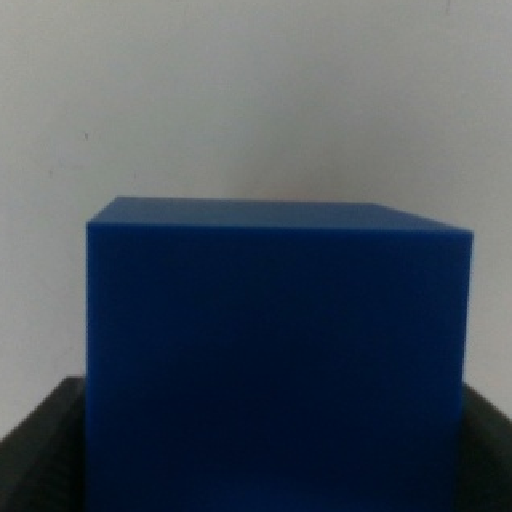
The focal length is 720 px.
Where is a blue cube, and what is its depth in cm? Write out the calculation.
Pixel: (277, 359)
Endpoints: (87, 362), (463, 366)
Apparent size = sqrt((463 - 87)**2 + (366 - 362)**2) = 376 px
True size ~ 5.4 cm
Depth = focal length * true size / apparent size = 720 * 5.4 / 376 = 10.3 cm
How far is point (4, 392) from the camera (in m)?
0.271
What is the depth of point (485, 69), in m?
0.270
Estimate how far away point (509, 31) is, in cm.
27.0
